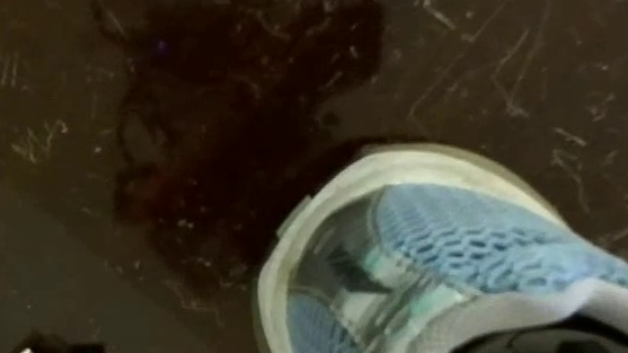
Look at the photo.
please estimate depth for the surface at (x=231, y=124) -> ~24.2 centimetres
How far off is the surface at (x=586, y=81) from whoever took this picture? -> ~25.2 centimetres
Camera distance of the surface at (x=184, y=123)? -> ~24.1 centimetres
